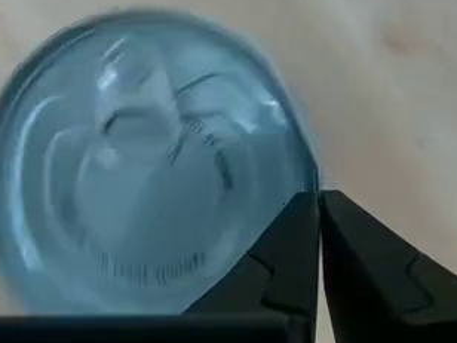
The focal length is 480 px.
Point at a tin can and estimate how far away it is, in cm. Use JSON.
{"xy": [147, 159], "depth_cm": 11.7}
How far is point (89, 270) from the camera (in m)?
0.120
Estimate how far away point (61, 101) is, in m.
0.117
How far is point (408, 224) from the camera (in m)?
0.135
